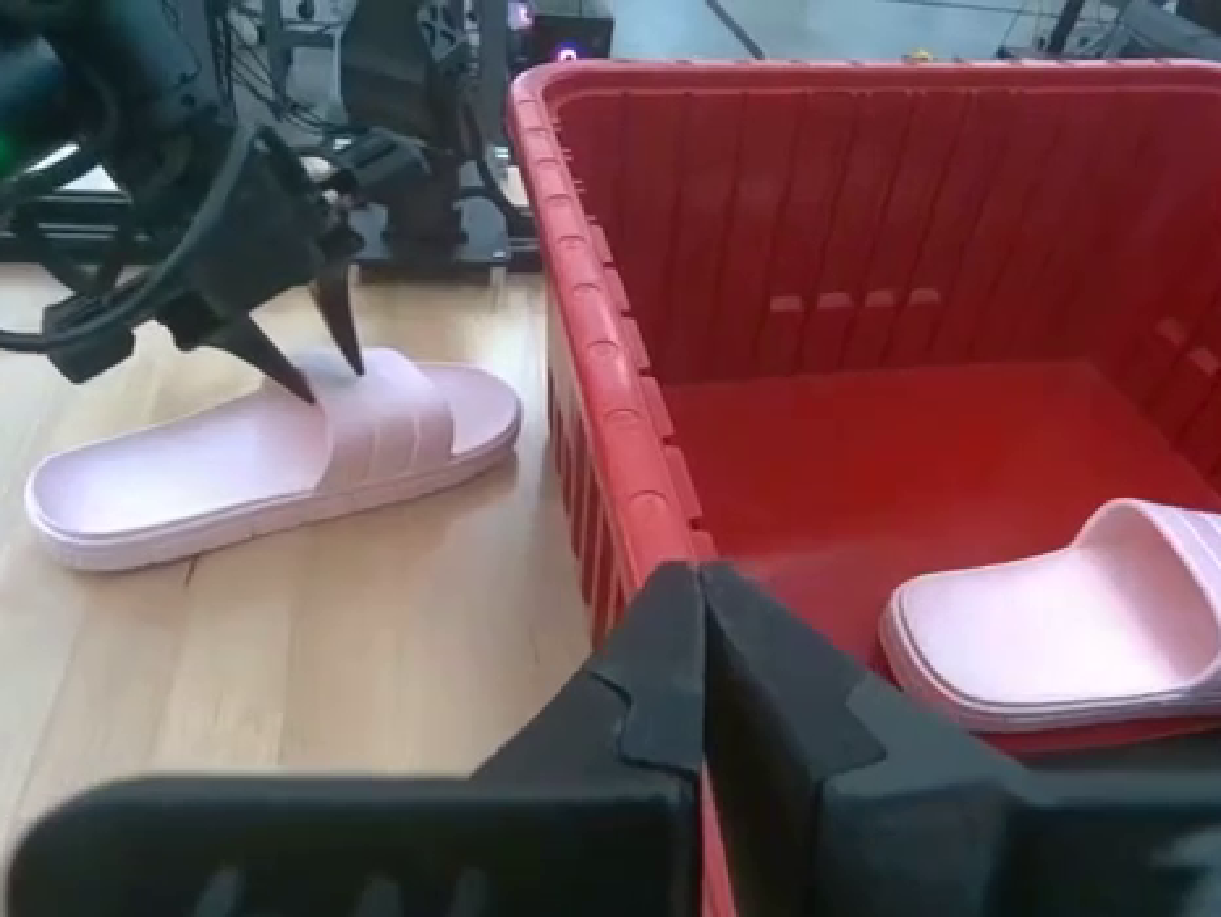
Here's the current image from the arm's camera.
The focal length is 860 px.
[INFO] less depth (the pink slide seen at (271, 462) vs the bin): The pink slide.
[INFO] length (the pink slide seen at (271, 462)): 25 cm.
